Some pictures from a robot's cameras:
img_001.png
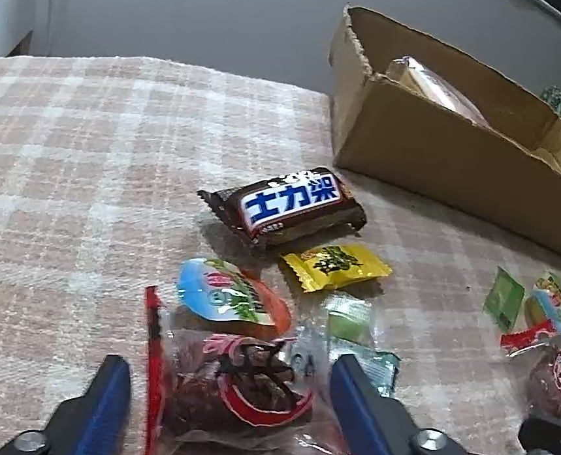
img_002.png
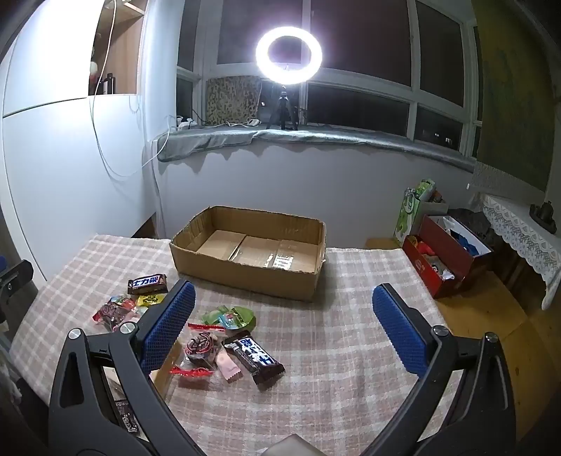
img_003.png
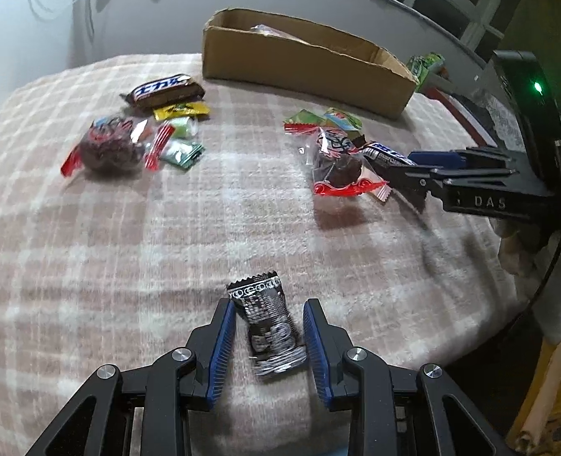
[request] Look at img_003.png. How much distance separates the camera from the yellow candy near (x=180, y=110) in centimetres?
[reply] 19.0
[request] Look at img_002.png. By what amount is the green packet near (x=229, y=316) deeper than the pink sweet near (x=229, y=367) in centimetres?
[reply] 6.0
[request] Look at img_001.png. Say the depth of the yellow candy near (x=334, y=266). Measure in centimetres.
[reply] 17.1
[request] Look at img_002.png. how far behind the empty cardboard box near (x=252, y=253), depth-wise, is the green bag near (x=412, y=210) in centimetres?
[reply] 36.0
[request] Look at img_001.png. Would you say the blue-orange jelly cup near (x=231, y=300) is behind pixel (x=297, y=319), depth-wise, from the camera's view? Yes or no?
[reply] No
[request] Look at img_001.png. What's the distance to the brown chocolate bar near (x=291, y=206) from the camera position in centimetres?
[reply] 17.3
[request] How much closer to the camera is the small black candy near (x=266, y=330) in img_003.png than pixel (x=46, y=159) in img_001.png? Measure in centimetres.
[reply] 6.4
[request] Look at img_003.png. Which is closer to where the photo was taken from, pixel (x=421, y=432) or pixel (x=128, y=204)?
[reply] pixel (x=421, y=432)
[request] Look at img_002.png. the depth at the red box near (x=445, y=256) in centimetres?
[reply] 62.7
